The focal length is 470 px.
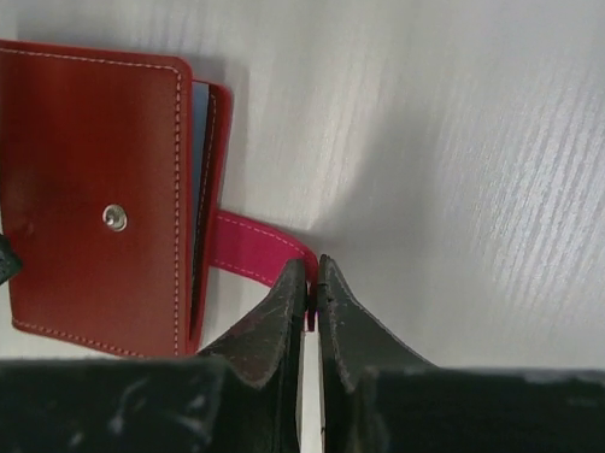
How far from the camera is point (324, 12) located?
0.14m

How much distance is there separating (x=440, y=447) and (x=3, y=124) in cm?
17.6

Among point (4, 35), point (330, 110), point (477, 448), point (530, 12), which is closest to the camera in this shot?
point (477, 448)

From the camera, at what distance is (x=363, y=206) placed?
5.88 inches

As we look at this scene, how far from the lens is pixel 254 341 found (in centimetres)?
8.5

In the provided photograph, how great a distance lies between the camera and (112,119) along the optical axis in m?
0.15

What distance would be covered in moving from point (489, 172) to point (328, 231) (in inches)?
2.11

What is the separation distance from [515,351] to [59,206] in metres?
0.16

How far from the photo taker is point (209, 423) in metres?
0.03

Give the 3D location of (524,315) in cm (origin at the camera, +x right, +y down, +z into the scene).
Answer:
(7.0, 2.8, 14.6)

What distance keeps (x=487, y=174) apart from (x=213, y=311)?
106 millimetres

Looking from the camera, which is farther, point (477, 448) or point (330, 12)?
point (330, 12)

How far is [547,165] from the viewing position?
0.13 m

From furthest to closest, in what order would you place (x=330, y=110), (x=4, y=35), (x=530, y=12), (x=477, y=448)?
1. (x=4, y=35)
2. (x=330, y=110)
3. (x=530, y=12)
4. (x=477, y=448)

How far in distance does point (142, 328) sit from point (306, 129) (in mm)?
89

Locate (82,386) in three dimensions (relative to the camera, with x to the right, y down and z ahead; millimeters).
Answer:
(-15, 11, 34)

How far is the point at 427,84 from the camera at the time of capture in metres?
0.13

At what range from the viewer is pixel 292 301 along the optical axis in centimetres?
10.7

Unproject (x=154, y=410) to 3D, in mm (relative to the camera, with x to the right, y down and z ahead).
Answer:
(-10, 12, 33)

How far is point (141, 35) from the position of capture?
6.01 inches

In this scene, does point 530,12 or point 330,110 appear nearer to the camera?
point 530,12

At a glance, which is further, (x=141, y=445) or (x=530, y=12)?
(x=530, y=12)
